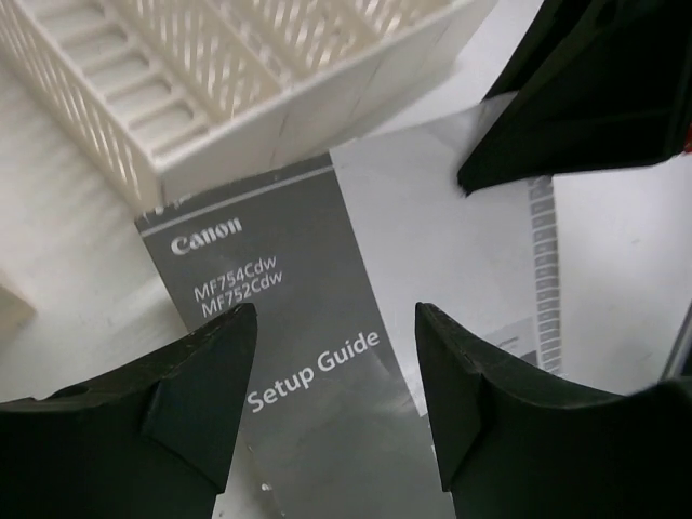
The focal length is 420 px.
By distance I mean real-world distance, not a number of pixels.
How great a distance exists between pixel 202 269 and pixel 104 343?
0.354 feet

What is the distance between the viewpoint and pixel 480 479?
0.252 ft

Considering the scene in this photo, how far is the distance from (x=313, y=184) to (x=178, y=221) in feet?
0.187

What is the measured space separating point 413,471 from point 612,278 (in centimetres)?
28.8

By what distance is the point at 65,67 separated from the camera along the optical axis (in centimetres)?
19.2

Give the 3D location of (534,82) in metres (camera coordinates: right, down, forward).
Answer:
(0.071, -0.070, 0.161)

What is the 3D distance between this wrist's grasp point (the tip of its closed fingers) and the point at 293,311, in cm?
4.4

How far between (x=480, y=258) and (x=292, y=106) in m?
0.131

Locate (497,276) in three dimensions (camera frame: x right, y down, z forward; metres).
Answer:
(0.076, 0.005, 0.215)

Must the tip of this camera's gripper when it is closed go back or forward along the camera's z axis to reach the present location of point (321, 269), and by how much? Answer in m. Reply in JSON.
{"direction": "forward", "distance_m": 0.041}

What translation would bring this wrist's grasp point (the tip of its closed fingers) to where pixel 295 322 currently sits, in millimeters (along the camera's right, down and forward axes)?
(-18, 9, 41)

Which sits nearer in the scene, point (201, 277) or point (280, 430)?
point (201, 277)

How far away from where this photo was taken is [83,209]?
25.2 cm

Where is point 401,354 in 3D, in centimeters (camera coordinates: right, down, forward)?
(2.6, 4.4, 21.3)

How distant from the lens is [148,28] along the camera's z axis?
0.946 ft

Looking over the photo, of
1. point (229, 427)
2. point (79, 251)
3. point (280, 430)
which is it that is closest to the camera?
point (229, 427)

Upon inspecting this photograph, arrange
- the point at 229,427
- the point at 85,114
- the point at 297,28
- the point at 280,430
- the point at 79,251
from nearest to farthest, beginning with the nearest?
the point at 229,427 → the point at 280,430 → the point at 85,114 → the point at 79,251 → the point at 297,28

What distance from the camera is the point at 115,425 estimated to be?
60mm

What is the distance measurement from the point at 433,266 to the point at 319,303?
0.191 feet

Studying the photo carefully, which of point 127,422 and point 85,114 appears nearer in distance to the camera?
point 127,422

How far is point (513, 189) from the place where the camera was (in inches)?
7.84

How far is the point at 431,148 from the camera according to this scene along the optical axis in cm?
18.8

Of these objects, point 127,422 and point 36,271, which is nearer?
point 127,422

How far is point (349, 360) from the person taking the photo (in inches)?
7.98

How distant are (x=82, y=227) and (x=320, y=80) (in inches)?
6.45

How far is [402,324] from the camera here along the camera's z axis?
0.689ft

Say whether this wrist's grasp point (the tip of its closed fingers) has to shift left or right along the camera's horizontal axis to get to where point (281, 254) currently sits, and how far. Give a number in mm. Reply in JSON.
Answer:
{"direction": "left", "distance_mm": 23}
